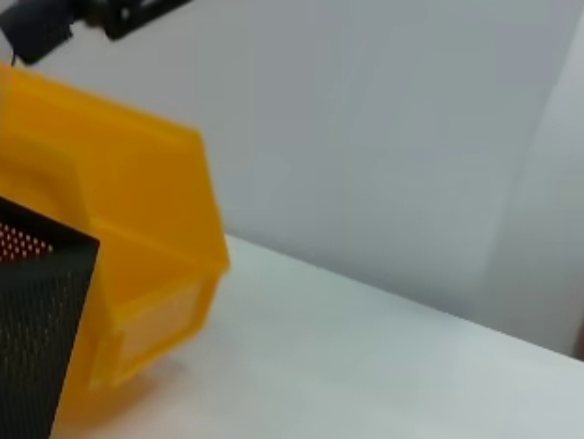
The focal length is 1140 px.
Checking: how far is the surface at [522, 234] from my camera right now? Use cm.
Looks like 270.1 cm.

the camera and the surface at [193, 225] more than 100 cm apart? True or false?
False

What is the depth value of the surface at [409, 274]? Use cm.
It's about 88.6 cm away.

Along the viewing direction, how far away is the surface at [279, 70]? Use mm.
About 883 mm.

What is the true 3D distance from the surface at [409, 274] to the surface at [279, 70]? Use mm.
Looks like 184 mm.

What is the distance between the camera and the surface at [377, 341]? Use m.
That's 0.730 m.

